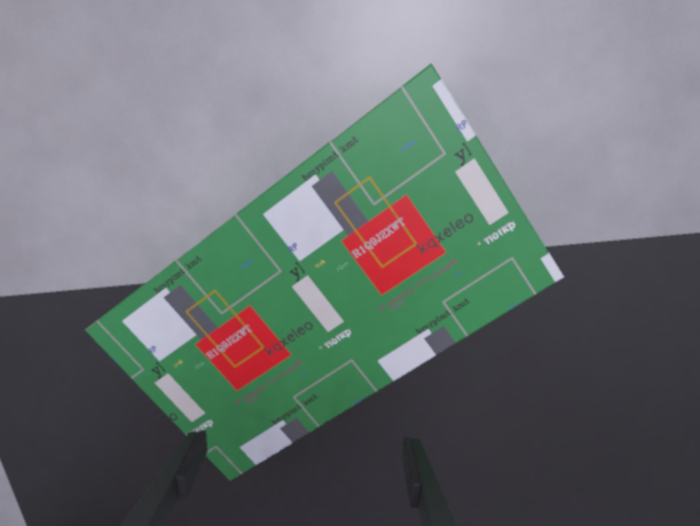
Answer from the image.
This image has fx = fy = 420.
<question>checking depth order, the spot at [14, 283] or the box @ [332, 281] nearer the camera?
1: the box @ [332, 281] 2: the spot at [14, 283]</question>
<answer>1: the box @ [332, 281]</answer>
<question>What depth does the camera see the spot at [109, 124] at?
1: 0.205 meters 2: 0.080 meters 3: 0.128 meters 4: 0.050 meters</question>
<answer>1: 0.205 meters</answer>
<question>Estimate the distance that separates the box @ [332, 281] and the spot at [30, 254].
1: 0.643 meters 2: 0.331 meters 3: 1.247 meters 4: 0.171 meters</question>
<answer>4: 0.171 meters</answer>
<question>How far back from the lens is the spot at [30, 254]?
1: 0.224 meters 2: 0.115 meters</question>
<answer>1: 0.224 meters</answer>
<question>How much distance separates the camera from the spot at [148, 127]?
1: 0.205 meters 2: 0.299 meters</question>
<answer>1: 0.205 meters</answer>
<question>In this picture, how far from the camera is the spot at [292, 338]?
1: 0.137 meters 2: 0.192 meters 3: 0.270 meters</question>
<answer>2: 0.192 meters</answer>
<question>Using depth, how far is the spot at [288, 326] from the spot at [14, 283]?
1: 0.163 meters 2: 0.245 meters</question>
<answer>1: 0.163 meters</answer>
